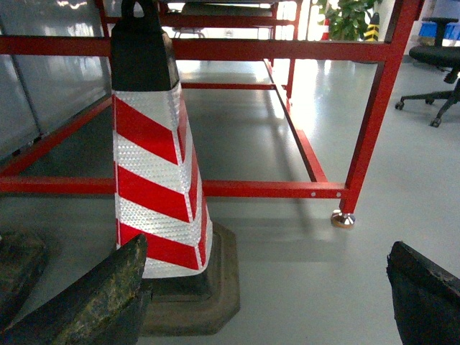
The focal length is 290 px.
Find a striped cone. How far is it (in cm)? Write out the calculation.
Location: (160, 200)
Edge pixels: (114, 140), (191, 137)
Span in pixels = sqrt((191 - 114)^2 + (140 - 137)^2) = 77 px
True span: about 15.9 cm
Distance from the camera = focal length * true span / span in pixels = 290 * 15.9 / 77 = 59.9 cm
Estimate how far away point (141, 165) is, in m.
0.555
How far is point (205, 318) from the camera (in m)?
0.667
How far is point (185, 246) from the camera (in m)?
0.639
